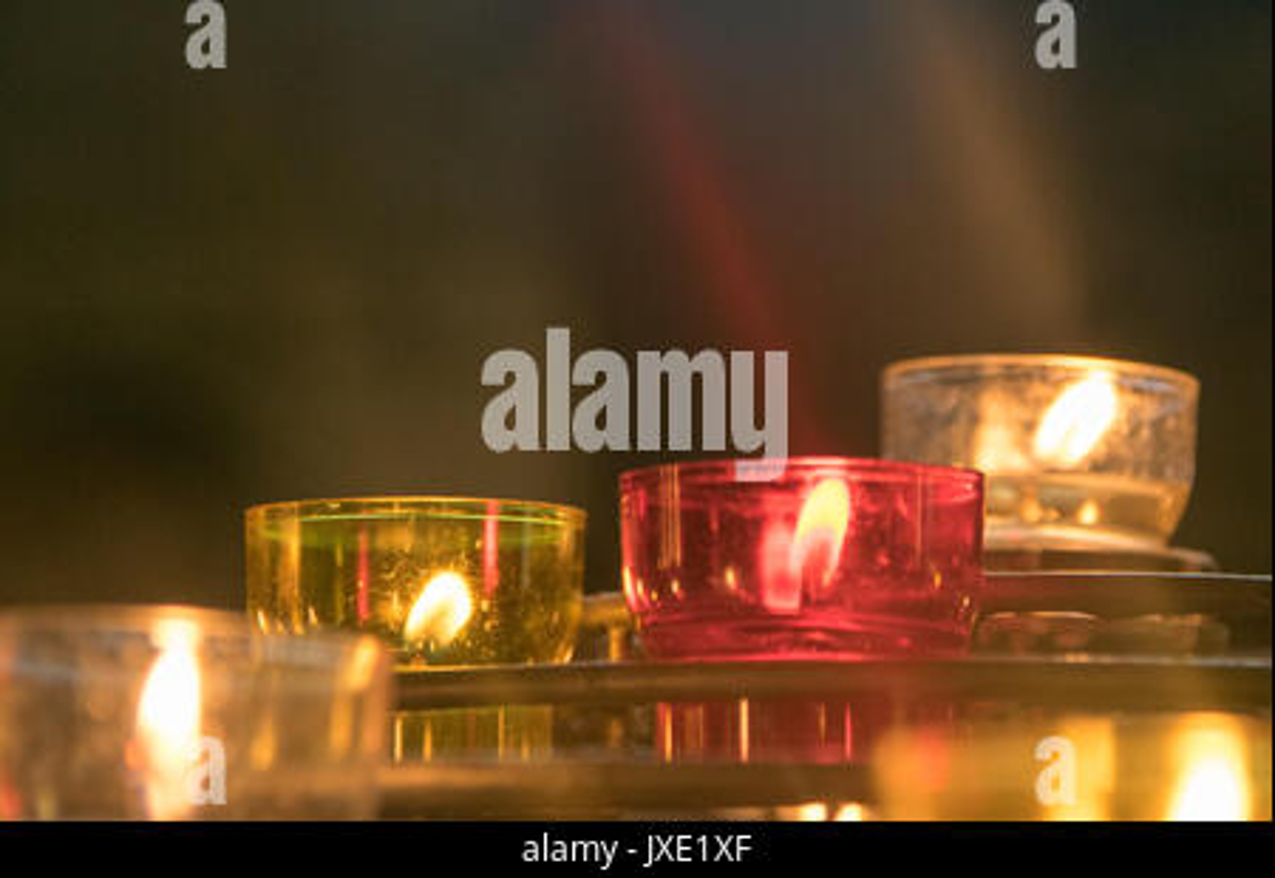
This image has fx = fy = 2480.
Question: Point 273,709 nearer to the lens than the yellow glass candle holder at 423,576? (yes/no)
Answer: yes

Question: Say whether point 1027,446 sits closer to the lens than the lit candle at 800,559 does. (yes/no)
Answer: no

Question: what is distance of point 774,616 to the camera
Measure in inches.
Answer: Depth: 10.8 inches.

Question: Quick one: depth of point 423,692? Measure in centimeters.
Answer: 25.3 centimeters from the camera.

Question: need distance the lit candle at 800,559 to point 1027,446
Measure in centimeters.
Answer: About 12.4 centimeters apart.

